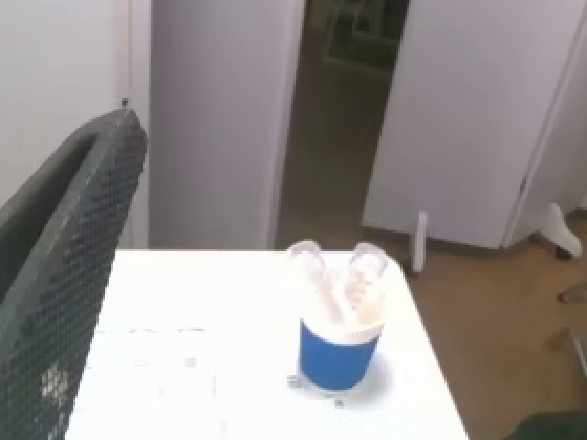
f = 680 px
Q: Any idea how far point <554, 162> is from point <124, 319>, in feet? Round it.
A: It comes to 5 feet.
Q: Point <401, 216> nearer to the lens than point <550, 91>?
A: No.
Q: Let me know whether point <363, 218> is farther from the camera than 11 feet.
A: No.
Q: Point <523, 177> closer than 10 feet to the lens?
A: Yes.
